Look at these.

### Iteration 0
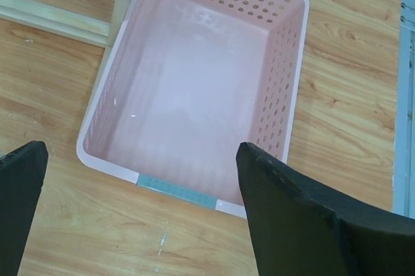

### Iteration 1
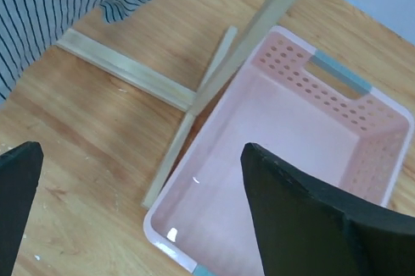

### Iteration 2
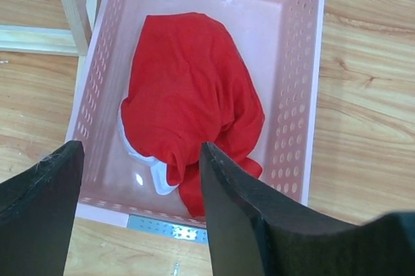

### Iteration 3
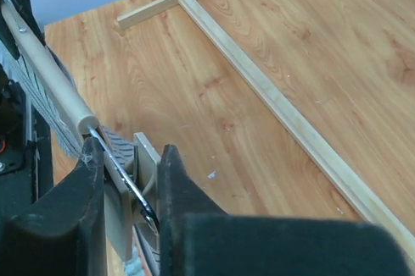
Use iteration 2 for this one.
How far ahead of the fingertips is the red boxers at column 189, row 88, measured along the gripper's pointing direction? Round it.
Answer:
~14 cm.
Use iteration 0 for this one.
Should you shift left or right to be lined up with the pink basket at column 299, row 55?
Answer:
Right.
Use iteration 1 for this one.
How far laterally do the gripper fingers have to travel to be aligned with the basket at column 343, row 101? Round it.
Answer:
25 cm right.
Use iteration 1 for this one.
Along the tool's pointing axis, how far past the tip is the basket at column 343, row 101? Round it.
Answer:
~23 cm.
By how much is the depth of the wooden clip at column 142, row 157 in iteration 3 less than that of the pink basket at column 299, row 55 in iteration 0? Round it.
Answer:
30 cm.
